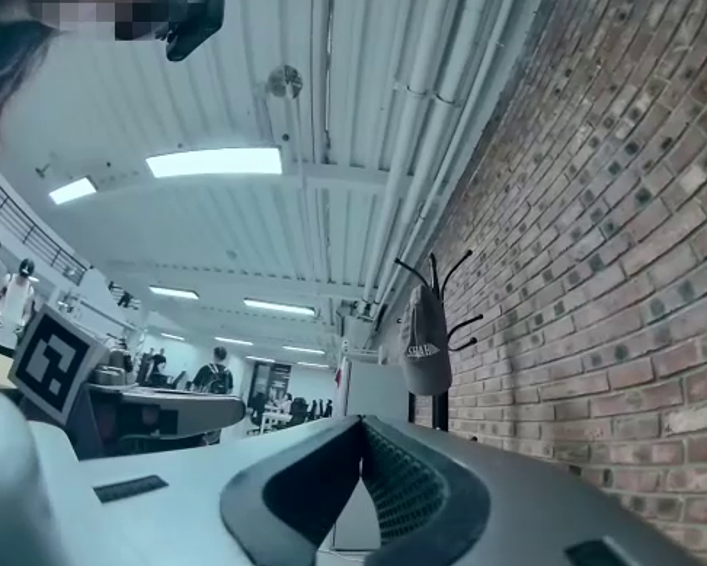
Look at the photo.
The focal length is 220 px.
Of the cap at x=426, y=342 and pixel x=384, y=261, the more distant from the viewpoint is pixel x=384, y=261.
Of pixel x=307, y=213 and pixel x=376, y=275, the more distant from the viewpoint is pixel x=376, y=275.
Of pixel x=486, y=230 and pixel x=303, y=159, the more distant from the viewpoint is pixel x=303, y=159.
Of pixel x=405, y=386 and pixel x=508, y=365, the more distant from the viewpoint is pixel x=405, y=386.
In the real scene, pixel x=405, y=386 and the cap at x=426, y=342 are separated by 1.33 meters, point to point.
